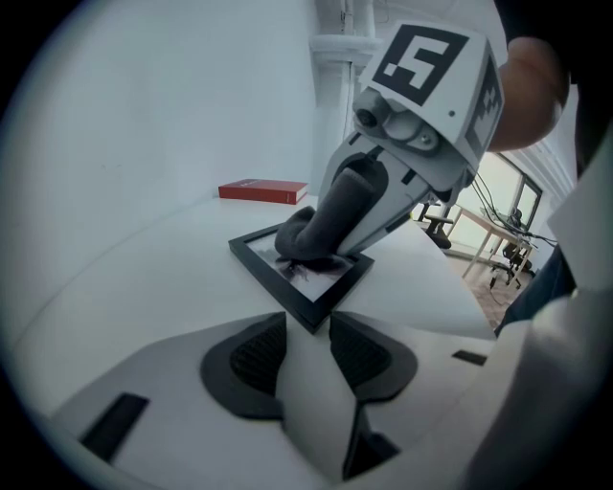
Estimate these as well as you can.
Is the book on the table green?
No, the book on the table is red.
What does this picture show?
It shows two grippers at a white table with a dark picture frame and a book on it.
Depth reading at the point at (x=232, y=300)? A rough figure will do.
12 centimeters
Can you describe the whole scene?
A gripper's jaws are in the foreground over a white table, and a second white gripper with black-and-white square markers reaches over a dark picture frame. A red book lies on the table near a pale wall. On the right, part of a person is visible, with a desk and chairs by a window in the background.
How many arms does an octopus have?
An octopus has eight arms.
